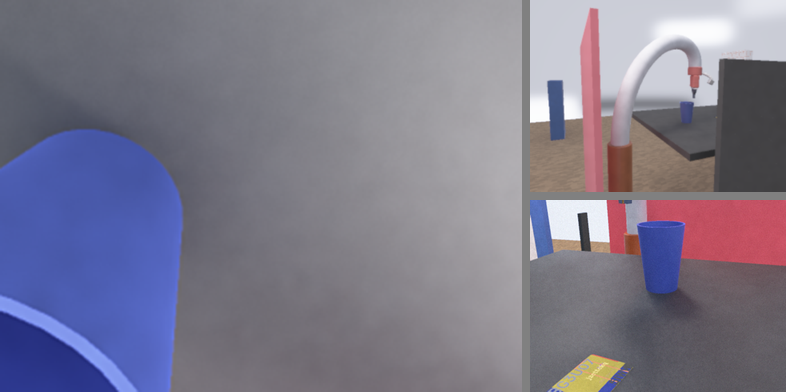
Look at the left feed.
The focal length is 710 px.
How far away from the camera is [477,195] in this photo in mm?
234

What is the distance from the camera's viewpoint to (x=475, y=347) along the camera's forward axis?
25.9 centimetres

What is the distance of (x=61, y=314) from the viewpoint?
12.9 cm

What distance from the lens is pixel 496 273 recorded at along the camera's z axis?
0.806 ft

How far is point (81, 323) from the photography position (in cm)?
13.1
